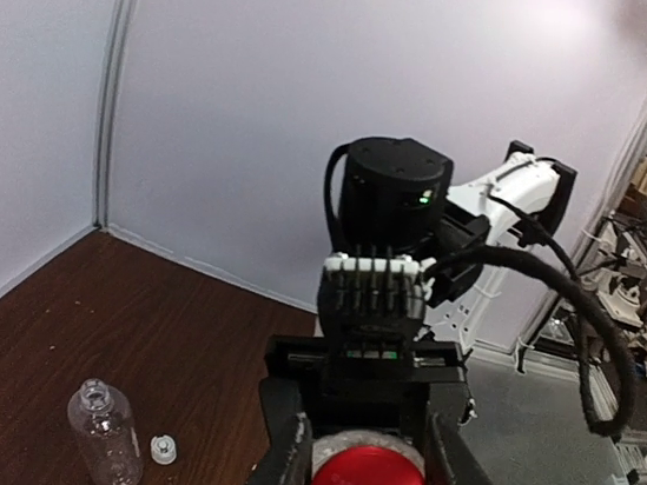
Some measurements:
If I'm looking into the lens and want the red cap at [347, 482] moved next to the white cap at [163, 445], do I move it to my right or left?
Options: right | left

right

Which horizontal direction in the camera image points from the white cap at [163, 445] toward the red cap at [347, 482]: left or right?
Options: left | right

right

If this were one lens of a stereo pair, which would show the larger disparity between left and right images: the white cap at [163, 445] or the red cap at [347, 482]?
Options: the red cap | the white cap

the red cap

